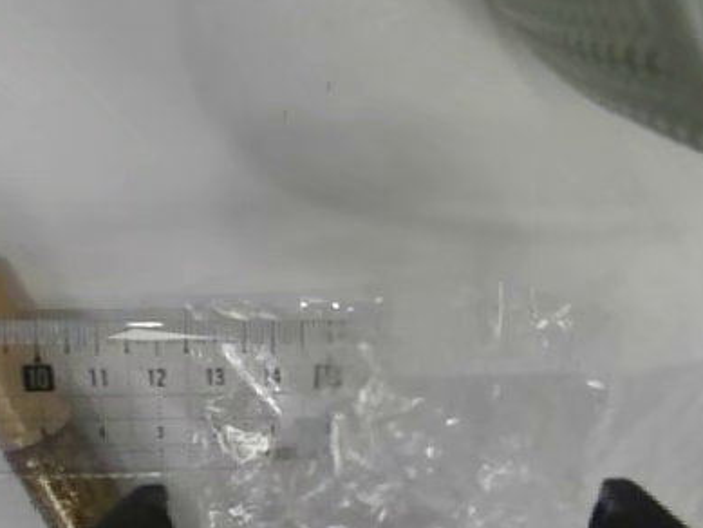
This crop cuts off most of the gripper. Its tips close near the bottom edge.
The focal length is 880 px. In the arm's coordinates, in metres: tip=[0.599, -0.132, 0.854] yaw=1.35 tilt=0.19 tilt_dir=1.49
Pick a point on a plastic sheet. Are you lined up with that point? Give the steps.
Plastic sheet: at (420, 518)
Where the gripper would land: (331, 381)
Gap right in the image ≈ 0.022 m
Gap up in the image ≈ -0.044 m
Image right, in the arm's axes = (cos(yaw), sin(yaw)) = (cos(1.35), sin(1.35)) = (0.219, 0.976)
Image up, in the arm's axes = (-sin(yaw), cos(yaw)) = (-0.976, 0.219)
Move = gap right × image right + gap up × image up = 0.022 × (0.219, 0.976) + (-0.044) × (-0.976, 0.219) = (0.048, 0.012) m
Goal = tip + move = (0.599, -0.132) + (0.048, 0.012) = (0.647, -0.120) m
Length of the move = √(0.048² + 0.012²) = 0.049 m
Lined up (within 0.02 m)? 0.049 ≥ 0.02, so no
